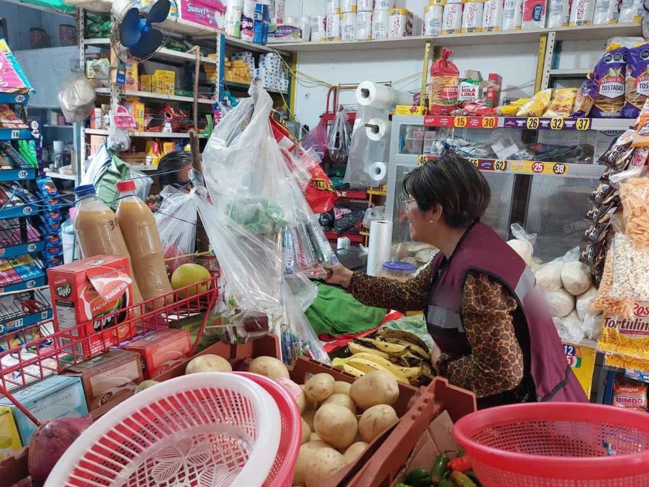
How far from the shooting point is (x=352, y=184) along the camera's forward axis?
15.8 ft

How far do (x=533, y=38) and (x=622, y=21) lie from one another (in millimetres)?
715

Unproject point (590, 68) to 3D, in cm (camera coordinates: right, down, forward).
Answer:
(221, -146, 407)

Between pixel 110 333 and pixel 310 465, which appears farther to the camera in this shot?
pixel 110 333

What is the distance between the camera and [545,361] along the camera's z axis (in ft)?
5.05

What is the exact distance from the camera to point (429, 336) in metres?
2.54

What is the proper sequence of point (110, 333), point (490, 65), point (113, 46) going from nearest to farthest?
1. point (110, 333)
2. point (113, 46)
3. point (490, 65)

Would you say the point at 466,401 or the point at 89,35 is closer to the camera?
the point at 466,401

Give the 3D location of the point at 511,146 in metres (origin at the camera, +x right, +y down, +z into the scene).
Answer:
(1.16, -0.60, 3.03)

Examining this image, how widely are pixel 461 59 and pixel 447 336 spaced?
3.92m

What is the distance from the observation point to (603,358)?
2.68m

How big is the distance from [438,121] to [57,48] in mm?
4596

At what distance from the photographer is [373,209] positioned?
4487 millimetres

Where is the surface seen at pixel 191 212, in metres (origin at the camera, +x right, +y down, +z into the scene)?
(-0.52, -0.12, 1.90)

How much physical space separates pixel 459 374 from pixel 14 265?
3369 mm

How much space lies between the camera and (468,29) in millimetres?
4273

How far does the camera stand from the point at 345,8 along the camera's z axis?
4.98 m

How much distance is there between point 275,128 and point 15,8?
647 centimetres

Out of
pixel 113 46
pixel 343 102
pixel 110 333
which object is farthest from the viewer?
pixel 343 102

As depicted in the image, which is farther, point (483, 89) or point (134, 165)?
point (134, 165)

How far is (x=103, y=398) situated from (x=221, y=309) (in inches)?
16.6

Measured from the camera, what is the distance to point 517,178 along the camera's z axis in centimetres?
308

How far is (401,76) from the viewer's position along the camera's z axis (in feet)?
17.1
